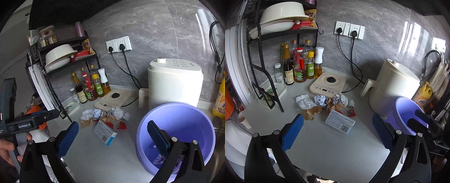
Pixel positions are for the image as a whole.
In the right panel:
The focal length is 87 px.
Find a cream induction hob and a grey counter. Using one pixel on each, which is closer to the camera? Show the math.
Cream induction hob: at (328, 83), depth: about 51.7 cm
Grey counter: at (332, 152), depth: about 25.0 cm
Comparison: 25.0 < 51.7
Closer: grey counter
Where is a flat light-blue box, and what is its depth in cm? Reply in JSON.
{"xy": [340, 121], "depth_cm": 32.0}
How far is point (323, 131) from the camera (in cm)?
31.1
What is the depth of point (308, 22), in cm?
32.5
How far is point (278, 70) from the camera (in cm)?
42.1
